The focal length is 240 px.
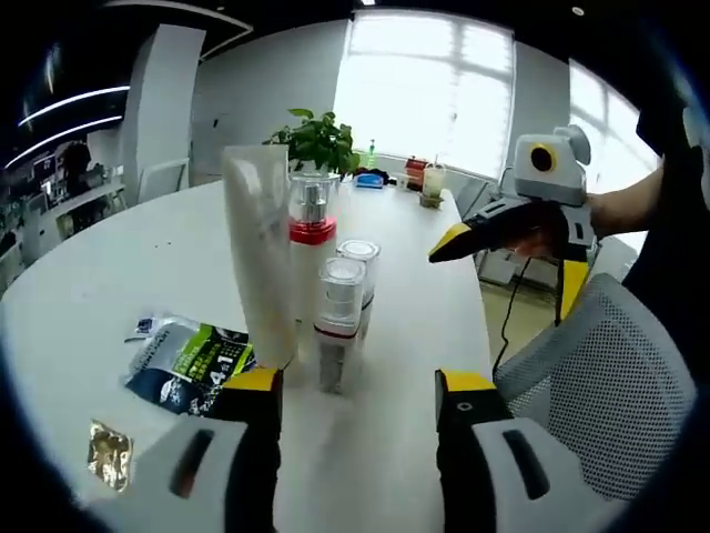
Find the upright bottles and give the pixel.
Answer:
[315, 282]

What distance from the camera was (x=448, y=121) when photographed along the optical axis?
5.950ft

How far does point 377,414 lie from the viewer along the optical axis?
0.562 feet

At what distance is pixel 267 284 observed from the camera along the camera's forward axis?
127 millimetres

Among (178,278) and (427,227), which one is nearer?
(178,278)

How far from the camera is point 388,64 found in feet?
5.575

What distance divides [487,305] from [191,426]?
2.043 m

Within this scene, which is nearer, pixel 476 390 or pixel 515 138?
pixel 476 390

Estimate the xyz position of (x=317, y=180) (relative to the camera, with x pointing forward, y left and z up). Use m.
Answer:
(0.161, 0.030, 0.062)

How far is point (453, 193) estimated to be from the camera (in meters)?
2.031

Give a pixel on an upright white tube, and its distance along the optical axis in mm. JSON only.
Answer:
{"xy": [261, 267], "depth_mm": 118}

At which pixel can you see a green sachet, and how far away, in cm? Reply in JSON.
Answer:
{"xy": [189, 361], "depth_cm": 17.3}

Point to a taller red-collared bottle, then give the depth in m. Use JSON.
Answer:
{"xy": [312, 260], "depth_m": 0.173}

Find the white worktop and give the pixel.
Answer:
[101,289]

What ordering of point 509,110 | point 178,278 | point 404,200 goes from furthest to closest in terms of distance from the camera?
1. point 509,110
2. point 404,200
3. point 178,278

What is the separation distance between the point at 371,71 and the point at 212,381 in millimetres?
2644

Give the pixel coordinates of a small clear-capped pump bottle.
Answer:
(337, 321)

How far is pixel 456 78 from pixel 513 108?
2.019 ft

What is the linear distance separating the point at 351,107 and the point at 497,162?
157.1 cm

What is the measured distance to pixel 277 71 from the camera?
1929 millimetres

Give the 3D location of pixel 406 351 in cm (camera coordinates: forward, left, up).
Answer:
(24.2, -5.2, -9.5)

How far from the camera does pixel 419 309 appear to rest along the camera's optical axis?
312 millimetres

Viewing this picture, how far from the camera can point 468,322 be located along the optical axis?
0.294 metres
